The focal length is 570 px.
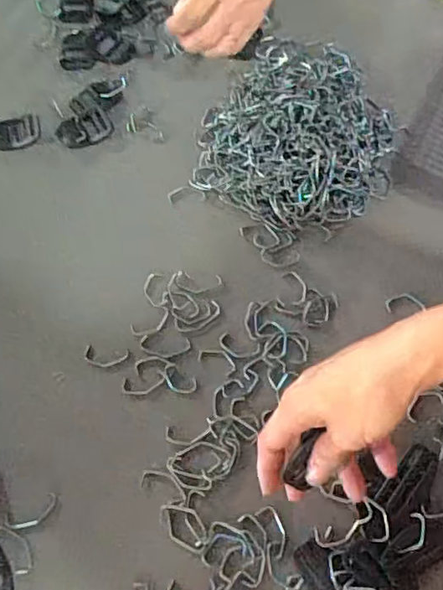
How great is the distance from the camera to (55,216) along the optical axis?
20.61 inches

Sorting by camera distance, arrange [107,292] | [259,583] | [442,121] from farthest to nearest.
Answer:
[442,121] → [107,292] → [259,583]

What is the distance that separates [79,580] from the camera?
0.384 meters

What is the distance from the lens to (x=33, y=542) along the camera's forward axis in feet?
1.297

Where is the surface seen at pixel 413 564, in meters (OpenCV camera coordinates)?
(0.132, 0.185, 0.370)

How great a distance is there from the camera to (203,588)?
0.374 m

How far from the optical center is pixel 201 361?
1.482ft

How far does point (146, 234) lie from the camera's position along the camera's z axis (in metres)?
0.510

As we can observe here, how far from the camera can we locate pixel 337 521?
15.28 inches

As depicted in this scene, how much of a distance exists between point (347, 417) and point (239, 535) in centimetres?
14.5

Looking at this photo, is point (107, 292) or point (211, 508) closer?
point (211, 508)

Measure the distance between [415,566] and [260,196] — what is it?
32.1 cm

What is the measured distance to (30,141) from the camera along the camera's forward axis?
55.2cm

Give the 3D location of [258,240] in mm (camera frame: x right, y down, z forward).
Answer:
(33, -47, 499)

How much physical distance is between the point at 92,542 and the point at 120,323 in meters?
0.169

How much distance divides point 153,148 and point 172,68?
0.099 metres

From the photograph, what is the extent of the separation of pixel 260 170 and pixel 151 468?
27.1 centimetres

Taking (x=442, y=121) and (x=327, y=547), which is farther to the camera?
(x=442, y=121)

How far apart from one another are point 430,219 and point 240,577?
1.114ft

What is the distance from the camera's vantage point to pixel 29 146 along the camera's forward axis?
55.1 cm

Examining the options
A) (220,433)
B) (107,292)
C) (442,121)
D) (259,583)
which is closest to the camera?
(259,583)

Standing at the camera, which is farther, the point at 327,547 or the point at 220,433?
the point at 220,433

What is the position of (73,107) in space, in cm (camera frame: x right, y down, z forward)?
(-14.2, -17.9, 56.9)
